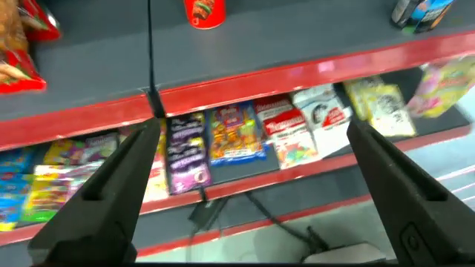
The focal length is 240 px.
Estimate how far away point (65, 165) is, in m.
0.79
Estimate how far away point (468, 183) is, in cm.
117.9
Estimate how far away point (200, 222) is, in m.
1.00
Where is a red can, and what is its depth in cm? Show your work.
Position in the image: (206, 19)
Opposite edges: (186, 14), (225, 14)
Size in pixels = 225 - 186 = 39 px
Physical size ≈ 6.5 cm
Distance = focal length * physical size / size in pixels = 240 * 6.5 / 39 = 40.0 cm
